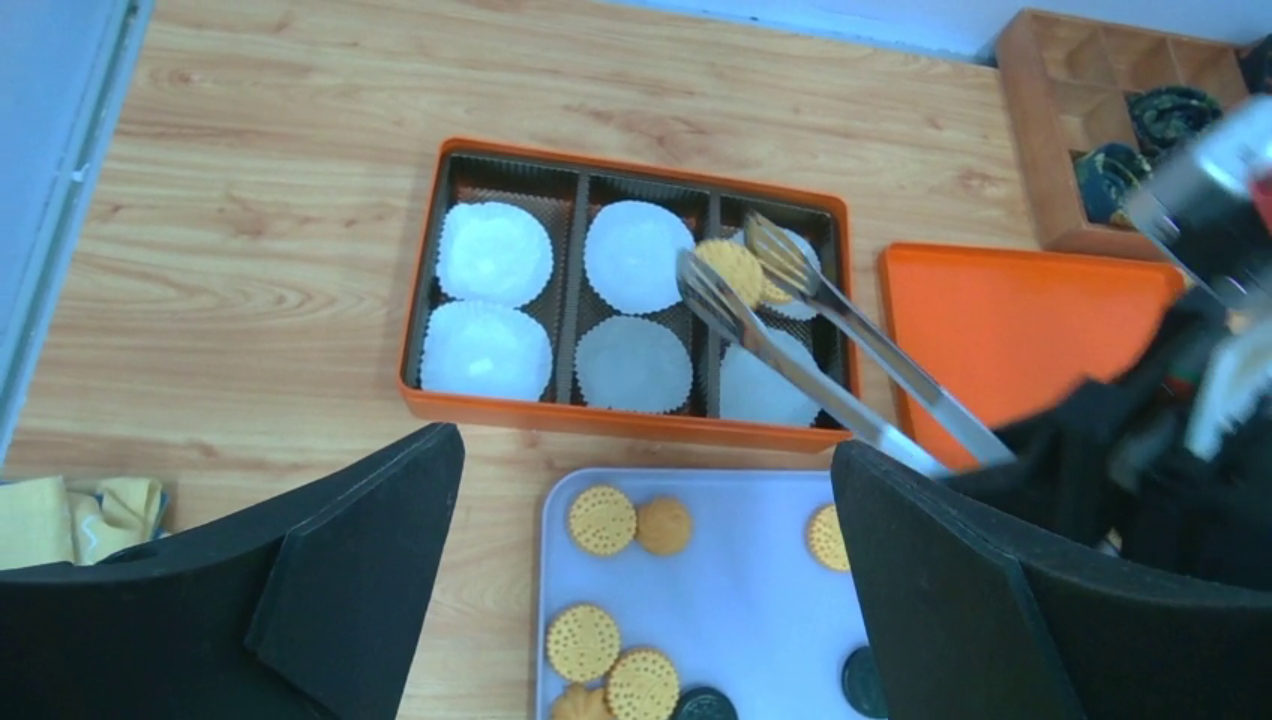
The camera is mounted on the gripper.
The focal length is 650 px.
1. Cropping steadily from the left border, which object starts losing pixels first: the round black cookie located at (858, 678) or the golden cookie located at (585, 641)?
the golden cookie
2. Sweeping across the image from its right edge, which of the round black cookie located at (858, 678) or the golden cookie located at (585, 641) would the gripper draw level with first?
the round black cookie
